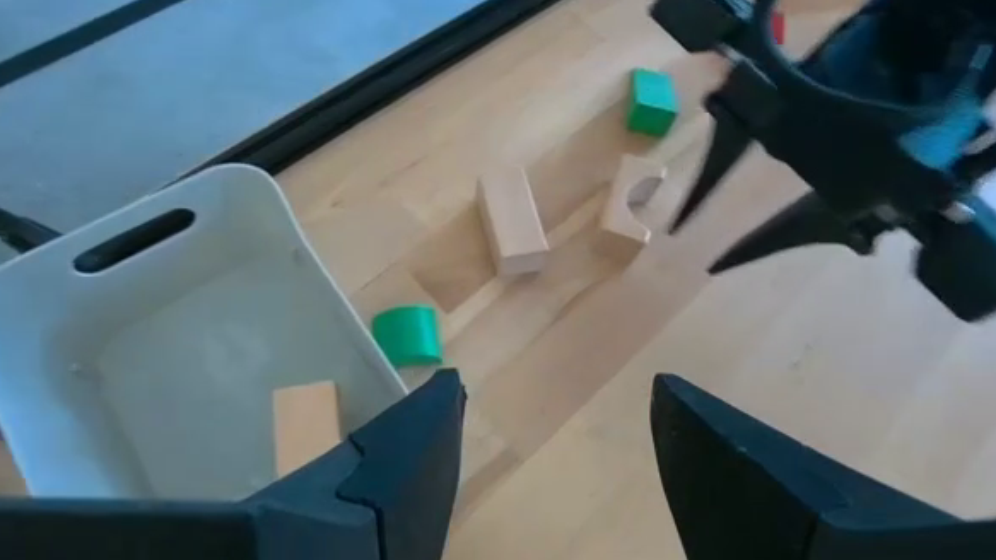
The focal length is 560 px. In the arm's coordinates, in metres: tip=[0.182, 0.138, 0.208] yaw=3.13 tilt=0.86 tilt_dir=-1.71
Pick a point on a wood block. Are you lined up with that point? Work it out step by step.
Wood block: pixel (308, 425)
Where the gripper would land if lowered straight down: (473, 529)
Gap right in the image ≈ -0.081 m
Gap up in the image ≈ 0.038 m
Image right, in the arm's axes = (cos(yaw), sin(yaw)) = (cos(3.13), sin(3.13)) = (-1.000, 0.012)
Image up, in the arm's axes = (-sin(yaw), cos(yaw)) = (-0.012, -1.000)
Move = gap right × image right + gap up × image up = -0.081 × (-1.000, 0.012) + 0.038 × (-0.012, -1.000) = (0.081, -0.039) m
New position = tip + move = (0.182, 0.138) + (0.081, -0.039) = (0.263, 0.099) m
Length of the move = √(0.081² + (-0.039)²) = 0.090 m
Lined up (within 0.02 m)? 0.090 ≥ 0.02, so no
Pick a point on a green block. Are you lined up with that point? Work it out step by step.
Green block: pixel (407, 333)
Where the gripper would land if lowered straight down: (473, 529)
Gap right in the image ≈ -0.041 m
Gap up in the image ≈ 0.101 m
Image right, in the arm's axes = (cos(yaw), sin(yaw)) = (cos(3.13), sin(3.13)) = (-1.000, 0.012)
Image up, in the arm's axes = (-sin(yaw), cos(yaw)) = (-0.012, -1.000)
Move = gap right × image right + gap up × image up = -0.041 × (-1.000, 0.012) + 0.101 × (-0.012, -1.000) = (0.040, -0.101) m
New position = tip + move = (0.182, 0.138) + (0.040, -0.101) = (0.222, 0.037) m
Length of the move = √(0.040² + (-0.101)²) = 0.109 m
Lined up (within 0.02 m)? 0.109 ≥ 0.02, so no
